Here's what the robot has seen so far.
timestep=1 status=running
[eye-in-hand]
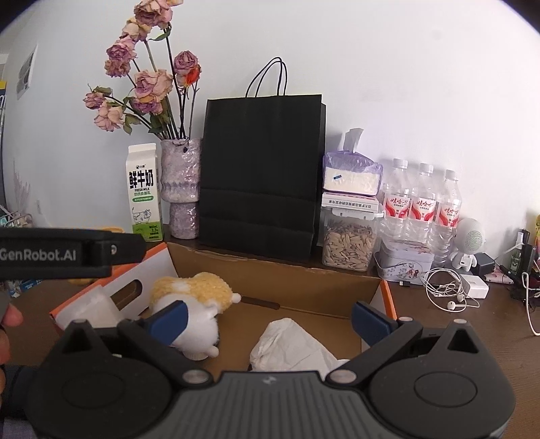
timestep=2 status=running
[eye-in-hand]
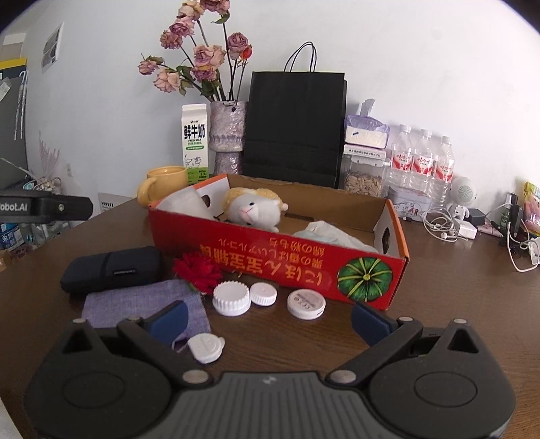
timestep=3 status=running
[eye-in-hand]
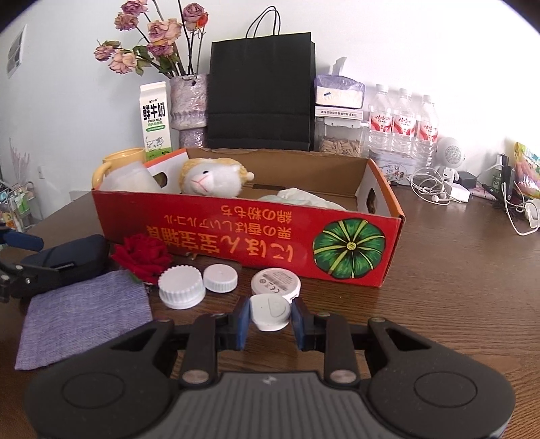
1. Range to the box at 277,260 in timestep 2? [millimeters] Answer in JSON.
{"estimate_mm": 275}
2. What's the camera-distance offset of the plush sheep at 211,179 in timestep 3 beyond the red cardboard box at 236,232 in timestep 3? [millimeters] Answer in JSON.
{"estimate_mm": 52}
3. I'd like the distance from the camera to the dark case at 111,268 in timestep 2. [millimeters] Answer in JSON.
{"estimate_mm": 249}
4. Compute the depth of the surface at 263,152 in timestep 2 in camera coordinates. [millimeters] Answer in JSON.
{"estimate_mm": 635}
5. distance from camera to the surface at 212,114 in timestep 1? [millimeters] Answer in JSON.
{"estimate_mm": 468}
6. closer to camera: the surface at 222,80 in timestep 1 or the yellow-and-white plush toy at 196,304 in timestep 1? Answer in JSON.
{"estimate": "yellow-and-white plush toy at 196,304 in timestep 1"}
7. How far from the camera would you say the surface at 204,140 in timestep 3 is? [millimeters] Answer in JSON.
{"estimate_mm": 610}
